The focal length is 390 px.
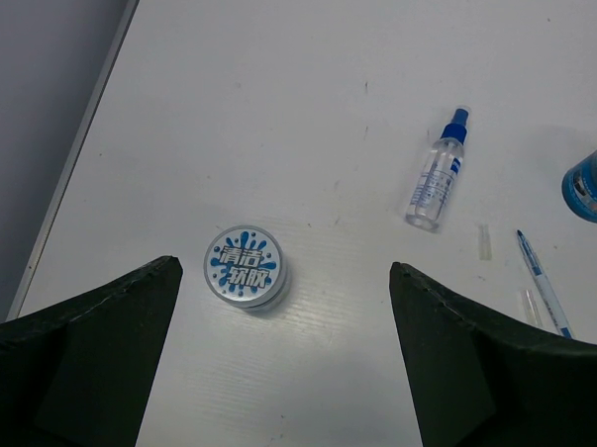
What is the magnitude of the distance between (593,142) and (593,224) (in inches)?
3.50

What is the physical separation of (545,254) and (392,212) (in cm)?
14.5

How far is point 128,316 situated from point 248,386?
0.26 meters

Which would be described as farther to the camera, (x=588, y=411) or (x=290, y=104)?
(x=290, y=104)

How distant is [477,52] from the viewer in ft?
1.41

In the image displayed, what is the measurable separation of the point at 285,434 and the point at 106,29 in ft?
1.73

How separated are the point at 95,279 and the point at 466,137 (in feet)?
1.31

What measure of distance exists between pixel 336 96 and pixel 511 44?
8.15 inches

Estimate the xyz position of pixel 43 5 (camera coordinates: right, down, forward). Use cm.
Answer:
(-27.1, -23.2, 40.9)

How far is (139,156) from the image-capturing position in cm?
41.7

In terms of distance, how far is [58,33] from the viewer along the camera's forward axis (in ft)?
1.42

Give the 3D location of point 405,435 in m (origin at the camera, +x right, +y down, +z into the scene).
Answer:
(0.089, 0.177, 0.321)

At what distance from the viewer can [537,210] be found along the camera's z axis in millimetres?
372

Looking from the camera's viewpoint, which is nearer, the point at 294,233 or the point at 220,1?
the point at 294,233

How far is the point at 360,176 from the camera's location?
0.39 m

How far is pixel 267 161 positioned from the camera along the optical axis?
1.331ft

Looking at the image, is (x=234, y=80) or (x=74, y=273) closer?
(x=74, y=273)

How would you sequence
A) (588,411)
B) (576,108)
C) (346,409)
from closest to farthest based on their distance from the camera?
1. (588,411)
2. (346,409)
3. (576,108)

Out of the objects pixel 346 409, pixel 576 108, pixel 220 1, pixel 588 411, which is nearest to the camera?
pixel 588 411

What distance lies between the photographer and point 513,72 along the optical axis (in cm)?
42.0

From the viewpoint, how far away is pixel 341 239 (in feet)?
1.23

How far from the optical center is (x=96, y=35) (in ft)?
1.60

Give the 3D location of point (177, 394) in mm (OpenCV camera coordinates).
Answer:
(-107, 152, 342)
